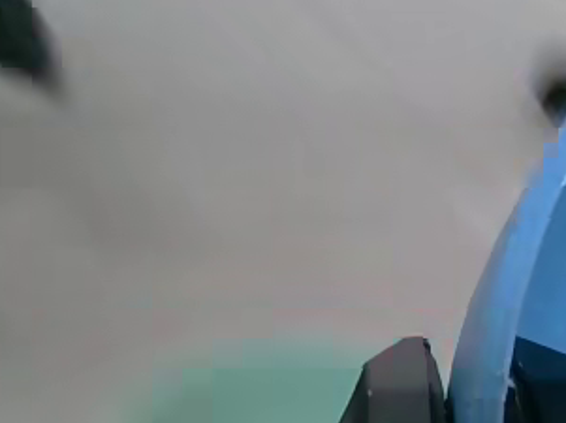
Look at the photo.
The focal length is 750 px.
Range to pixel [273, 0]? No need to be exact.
58 cm
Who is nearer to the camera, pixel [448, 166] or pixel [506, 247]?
pixel [506, 247]
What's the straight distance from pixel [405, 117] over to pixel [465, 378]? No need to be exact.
43 cm
